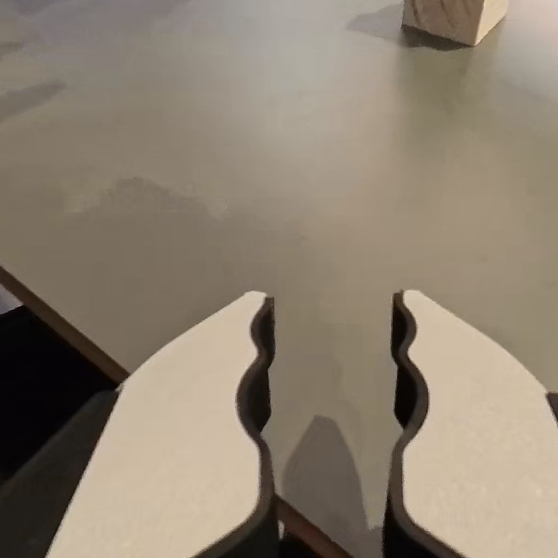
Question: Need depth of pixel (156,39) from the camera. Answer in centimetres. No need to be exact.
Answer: 35 cm

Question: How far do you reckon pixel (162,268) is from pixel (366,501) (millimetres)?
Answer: 124 mm

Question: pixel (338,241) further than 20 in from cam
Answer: no

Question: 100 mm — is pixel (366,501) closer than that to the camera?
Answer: no

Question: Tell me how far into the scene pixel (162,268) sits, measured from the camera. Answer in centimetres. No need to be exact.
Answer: 22 cm

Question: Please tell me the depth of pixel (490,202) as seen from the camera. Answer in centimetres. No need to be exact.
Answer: 24 cm

